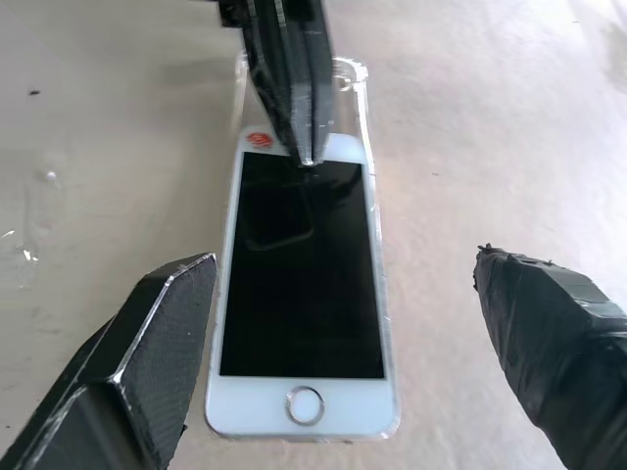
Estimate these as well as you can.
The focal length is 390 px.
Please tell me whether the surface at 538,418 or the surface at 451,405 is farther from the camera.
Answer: My answer is the surface at 451,405.
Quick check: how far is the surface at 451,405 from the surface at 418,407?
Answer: roughly 12 millimetres
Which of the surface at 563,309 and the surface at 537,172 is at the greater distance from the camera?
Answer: Looks like the surface at 537,172.
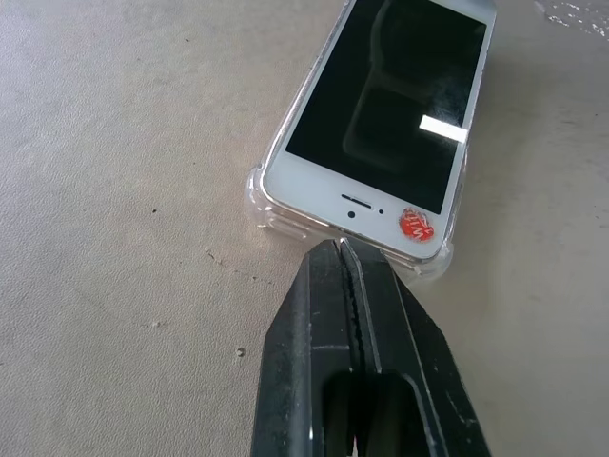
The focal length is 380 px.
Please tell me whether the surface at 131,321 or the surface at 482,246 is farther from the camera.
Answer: My answer is the surface at 482,246.
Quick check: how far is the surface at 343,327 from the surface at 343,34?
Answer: roughly 113 millimetres
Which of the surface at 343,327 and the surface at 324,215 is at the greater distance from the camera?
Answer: Looks like the surface at 324,215.
